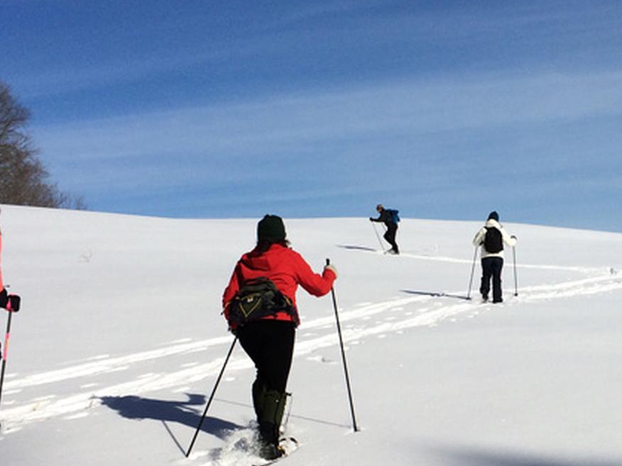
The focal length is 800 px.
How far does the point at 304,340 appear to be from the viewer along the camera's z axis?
10.1 metres

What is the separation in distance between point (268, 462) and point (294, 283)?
1.13 metres

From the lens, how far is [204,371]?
8311 millimetres

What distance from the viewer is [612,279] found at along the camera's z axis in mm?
20021

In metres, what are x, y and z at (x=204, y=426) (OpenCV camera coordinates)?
(-0.78, 1.42, 5.85)

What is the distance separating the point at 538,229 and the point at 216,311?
3049 cm

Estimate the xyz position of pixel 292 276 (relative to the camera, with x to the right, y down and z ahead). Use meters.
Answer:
(-0.12, 0.28, 5.18)

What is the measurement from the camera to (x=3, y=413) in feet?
21.8

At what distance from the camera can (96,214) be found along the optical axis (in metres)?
31.8

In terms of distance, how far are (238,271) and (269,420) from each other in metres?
0.99

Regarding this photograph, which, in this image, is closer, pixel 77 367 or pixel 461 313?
pixel 77 367

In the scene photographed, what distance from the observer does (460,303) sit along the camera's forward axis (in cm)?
1468

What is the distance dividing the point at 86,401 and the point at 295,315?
2.79 metres

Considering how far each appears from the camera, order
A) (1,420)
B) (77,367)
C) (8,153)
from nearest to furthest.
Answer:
(1,420) → (77,367) → (8,153)

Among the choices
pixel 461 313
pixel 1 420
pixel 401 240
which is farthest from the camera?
pixel 401 240

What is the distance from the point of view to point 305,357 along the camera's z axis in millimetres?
8863

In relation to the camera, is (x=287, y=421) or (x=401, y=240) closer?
(x=287, y=421)

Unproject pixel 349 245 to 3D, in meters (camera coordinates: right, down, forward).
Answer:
(1.35, 0.45, 27.92)

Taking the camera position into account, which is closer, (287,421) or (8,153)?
(287,421)

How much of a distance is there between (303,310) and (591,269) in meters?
12.6

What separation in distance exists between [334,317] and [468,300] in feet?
12.1

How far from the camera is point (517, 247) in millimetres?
30783

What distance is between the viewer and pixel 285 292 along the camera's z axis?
5.09 m
